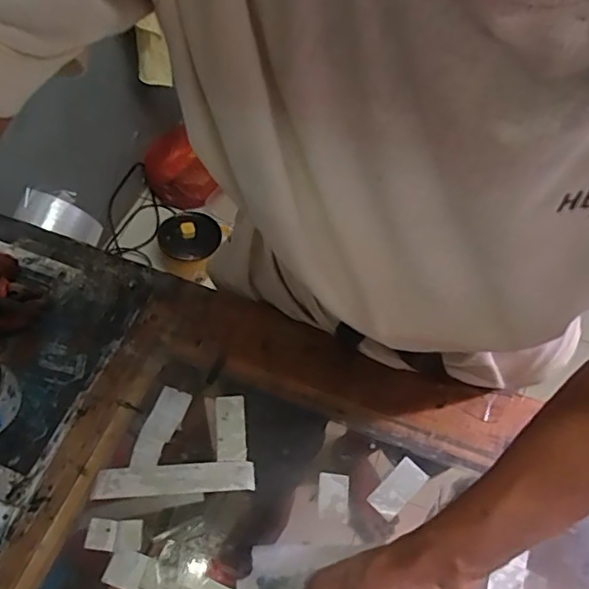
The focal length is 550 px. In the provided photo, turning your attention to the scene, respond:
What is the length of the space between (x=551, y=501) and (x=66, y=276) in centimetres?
48.7

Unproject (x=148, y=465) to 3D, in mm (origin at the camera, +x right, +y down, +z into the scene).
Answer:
(-132, 154, 474)

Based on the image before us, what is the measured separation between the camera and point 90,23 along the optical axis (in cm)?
20.3

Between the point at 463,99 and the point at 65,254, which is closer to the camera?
the point at 463,99

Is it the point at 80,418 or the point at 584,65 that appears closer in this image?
the point at 584,65

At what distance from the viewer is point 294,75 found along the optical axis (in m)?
0.247

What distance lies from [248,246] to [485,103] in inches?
13.35

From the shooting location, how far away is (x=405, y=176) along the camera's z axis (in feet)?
0.884

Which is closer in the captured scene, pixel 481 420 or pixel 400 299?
pixel 400 299

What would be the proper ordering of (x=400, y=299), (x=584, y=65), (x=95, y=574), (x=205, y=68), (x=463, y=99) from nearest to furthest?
1. (x=584, y=65)
2. (x=463, y=99)
3. (x=205, y=68)
4. (x=400, y=299)
5. (x=95, y=574)

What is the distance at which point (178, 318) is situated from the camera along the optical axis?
1.817 ft

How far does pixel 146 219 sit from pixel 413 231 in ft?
4.667

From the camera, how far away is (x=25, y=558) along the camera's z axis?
1.363 feet

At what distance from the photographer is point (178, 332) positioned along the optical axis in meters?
0.546

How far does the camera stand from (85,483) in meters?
0.459

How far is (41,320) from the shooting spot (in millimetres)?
541

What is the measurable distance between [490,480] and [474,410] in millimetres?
133

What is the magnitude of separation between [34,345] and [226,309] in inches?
7.68

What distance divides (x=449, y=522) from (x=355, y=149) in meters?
0.277

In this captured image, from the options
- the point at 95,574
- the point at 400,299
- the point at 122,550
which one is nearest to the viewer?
the point at 400,299

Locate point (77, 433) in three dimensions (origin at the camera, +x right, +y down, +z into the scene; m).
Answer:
(-0.198, 0.127, 0.478)

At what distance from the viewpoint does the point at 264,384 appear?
0.531 meters

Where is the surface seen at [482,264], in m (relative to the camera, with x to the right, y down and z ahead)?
(0.100, -0.014, 0.309)
